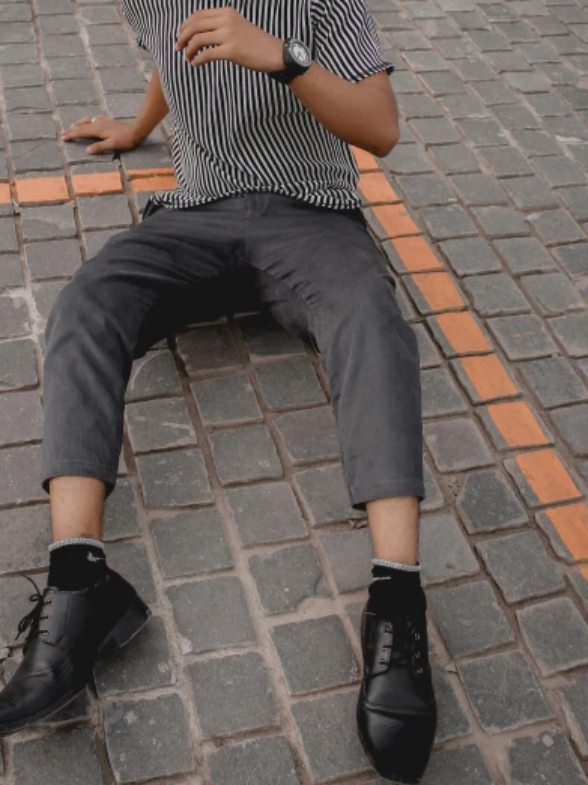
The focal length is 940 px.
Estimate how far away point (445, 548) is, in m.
2.799
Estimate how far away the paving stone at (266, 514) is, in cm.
287.5
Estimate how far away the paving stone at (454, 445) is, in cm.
311.5
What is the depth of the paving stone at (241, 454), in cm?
304.3
